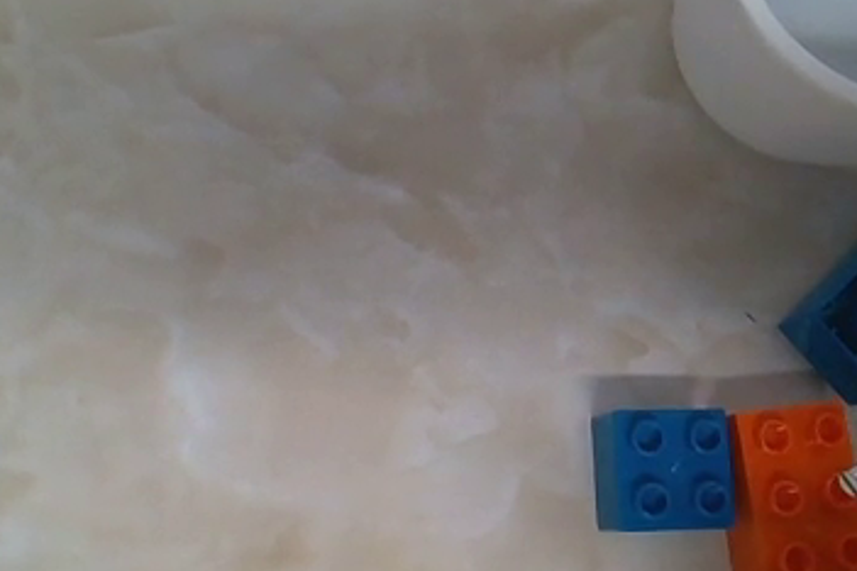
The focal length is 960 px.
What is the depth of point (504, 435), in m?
0.27
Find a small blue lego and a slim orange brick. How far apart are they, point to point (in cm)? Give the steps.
Small blue lego: at (662, 462), depth ≈ 25.0 cm
Slim orange brick: at (802, 535), depth ≈ 25.1 cm
Difference across the image ≈ 4.2 cm
Depth difference = 25.1 − 25.0 = 0.1 cm
Distance = √(difference across the image² + depth difference²) = √(4.2² + 0.1²) = 4.2 cm
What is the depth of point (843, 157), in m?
0.28
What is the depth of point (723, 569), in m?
0.27
